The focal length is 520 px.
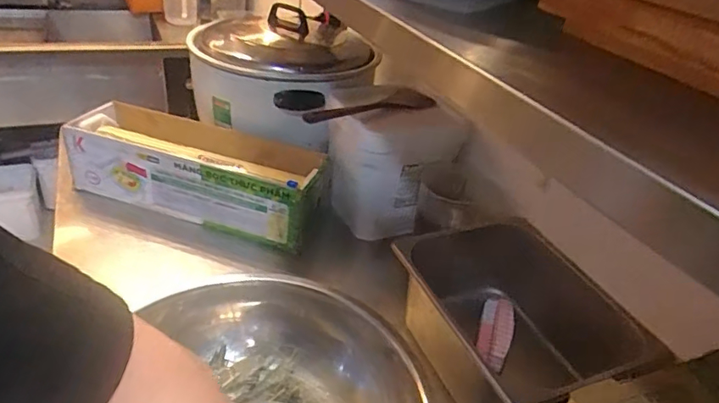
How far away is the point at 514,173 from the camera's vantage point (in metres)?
1.003

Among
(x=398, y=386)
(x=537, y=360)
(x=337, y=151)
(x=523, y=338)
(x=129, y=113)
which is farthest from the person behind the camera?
(x=129, y=113)

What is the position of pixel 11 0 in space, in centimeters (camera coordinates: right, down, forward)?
(-145.8, -84.3, 218.3)

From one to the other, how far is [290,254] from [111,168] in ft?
1.303

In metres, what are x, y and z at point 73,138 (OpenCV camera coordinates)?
(-0.561, -0.124, 1.022)

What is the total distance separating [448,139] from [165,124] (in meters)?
0.587

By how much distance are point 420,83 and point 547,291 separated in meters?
0.567

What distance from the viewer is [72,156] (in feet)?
3.412

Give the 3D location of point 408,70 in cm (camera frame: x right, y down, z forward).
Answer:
(11.1, -29.8, 118.4)

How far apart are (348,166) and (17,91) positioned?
1441 millimetres

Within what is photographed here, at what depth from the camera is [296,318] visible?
70.5 cm

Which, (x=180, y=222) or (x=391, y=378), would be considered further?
(x=180, y=222)

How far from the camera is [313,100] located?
1.065 meters

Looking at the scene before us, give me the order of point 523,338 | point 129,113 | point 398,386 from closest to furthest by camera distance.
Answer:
point 398,386 → point 523,338 → point 129,113

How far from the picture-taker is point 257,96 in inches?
42.20

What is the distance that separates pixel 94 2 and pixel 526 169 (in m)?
2.182

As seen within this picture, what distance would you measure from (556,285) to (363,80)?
568 millimetres

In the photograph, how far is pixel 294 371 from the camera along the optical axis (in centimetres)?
74.2

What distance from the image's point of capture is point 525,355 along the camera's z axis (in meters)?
0.821

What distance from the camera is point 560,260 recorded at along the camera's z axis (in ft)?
2.788

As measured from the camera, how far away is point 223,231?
101.3 cm

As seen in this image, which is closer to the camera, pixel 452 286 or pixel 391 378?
pixel 391 378
